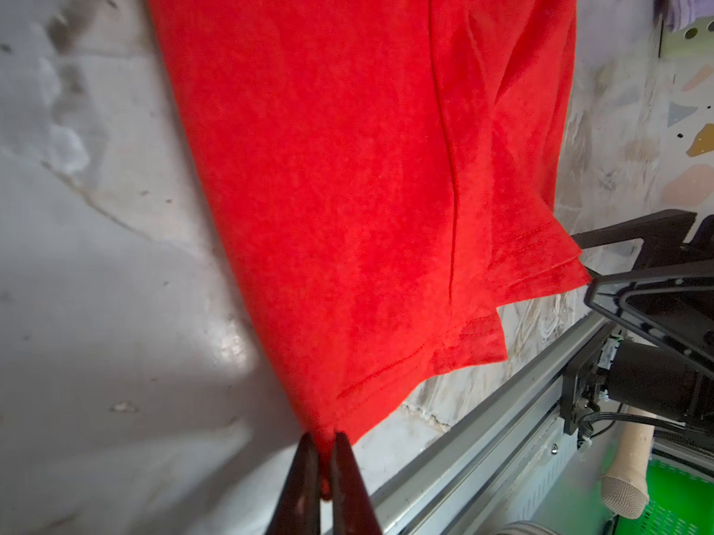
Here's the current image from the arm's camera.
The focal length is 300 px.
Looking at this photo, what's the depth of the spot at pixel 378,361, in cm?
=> 11.4 centimetres
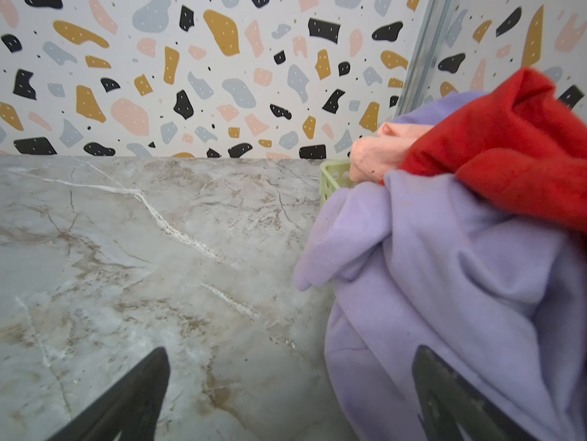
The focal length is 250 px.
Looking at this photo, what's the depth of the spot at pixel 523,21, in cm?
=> 29.4 centimetres
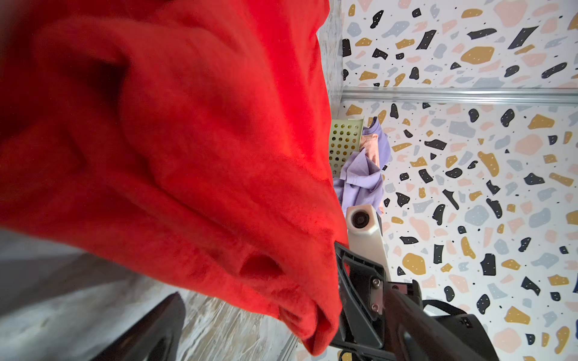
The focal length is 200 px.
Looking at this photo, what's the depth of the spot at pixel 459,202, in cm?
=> 60.0 centimetres
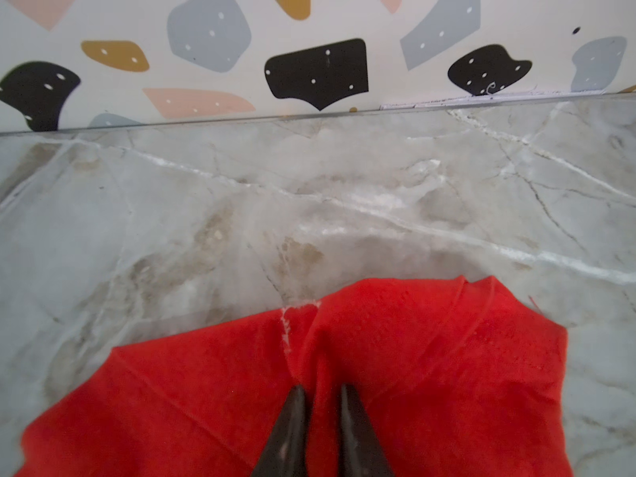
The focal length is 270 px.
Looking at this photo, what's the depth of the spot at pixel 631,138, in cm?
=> 13.7 centimetres
